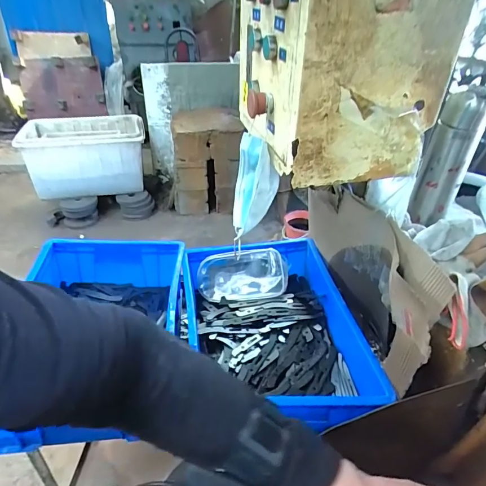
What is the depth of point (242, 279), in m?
0.798
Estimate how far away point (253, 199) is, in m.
0.571
